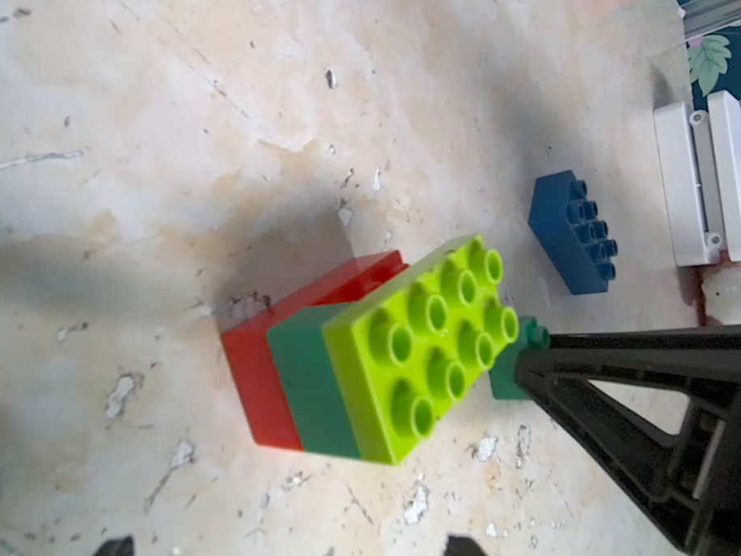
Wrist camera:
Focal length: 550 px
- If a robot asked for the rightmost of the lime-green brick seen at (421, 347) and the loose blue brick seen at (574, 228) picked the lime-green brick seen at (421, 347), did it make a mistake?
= yes
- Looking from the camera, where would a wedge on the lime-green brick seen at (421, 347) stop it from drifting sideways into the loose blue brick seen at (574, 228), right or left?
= right
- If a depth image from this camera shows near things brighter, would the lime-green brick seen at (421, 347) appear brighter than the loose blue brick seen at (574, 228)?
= yes
